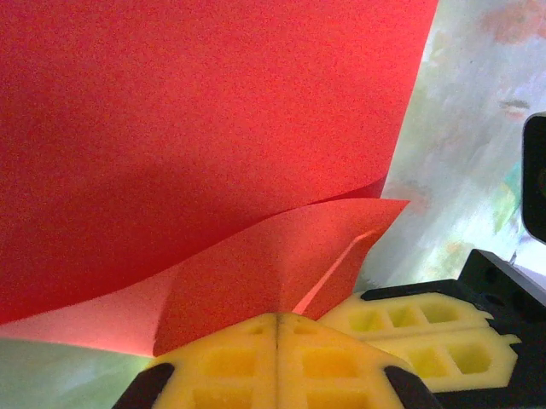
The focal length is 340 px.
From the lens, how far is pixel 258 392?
5.6 cm

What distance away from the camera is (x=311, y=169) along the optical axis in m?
0.077

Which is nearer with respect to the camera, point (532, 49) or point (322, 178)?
point (322, 178)

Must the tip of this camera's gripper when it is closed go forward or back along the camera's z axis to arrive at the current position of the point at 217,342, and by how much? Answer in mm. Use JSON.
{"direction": "back", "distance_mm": 22}

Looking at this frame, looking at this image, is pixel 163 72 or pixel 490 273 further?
pixel 490 273

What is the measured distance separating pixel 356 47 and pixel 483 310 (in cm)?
9.0

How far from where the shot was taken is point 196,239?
62 millimetres

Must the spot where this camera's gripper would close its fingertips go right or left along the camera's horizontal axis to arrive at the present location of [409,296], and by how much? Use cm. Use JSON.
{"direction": "right", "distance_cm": 4.7}

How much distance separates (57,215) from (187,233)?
0.070 feet

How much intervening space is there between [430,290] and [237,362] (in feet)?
0.255

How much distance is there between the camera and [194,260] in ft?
0.210

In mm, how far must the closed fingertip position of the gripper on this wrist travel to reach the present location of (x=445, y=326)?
51

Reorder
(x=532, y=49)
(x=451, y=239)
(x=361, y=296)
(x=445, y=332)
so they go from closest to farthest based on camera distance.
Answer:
1. (x=445, y=332)
2. (x=361, y=296)
3. (x=532, y=49)
4. (x=451, y=239)

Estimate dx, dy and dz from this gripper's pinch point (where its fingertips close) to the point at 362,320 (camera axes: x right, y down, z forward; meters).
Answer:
(0.029, 0.009, 0.017)

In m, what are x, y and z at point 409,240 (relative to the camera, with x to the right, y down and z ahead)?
(0.060, 0.016, 0.149)

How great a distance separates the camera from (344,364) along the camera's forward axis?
7.0cm

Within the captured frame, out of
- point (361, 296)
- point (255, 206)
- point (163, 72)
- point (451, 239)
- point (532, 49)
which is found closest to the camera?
point (163, 72)

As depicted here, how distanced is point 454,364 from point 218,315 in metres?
0.063

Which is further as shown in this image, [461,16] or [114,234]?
[461,16]

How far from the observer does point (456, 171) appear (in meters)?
0.159

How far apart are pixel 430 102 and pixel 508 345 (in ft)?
0.249

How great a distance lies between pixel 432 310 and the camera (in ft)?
0.361

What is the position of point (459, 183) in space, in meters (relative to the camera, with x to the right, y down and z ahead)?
(0.095, -0.011, 0.169)

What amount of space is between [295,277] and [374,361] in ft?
0.097

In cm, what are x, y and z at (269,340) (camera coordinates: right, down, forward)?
(-0.1, 3.0, 7.4)

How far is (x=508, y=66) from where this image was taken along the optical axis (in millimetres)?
154

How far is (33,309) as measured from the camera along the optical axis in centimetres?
4.6
